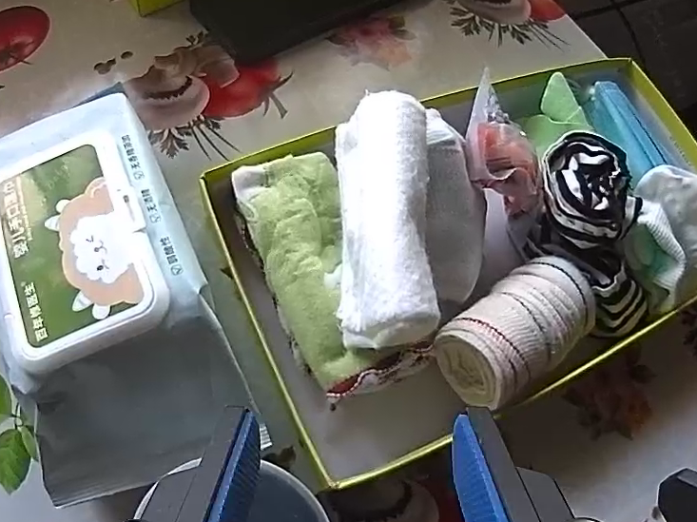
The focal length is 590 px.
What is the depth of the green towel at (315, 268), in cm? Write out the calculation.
Physical size ≈ 10.0 cm
Edges: (276, 160), (354, 374)
Apparent size = √((354 − 276)² + (374 − 160)²) = 228 px
Distance from the camera = focal length × physical size / apparent size = 590 × 10.0 / 228 = 25.9 cm
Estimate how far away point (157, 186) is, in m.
0.231
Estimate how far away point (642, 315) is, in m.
0.279
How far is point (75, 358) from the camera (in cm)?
19.2
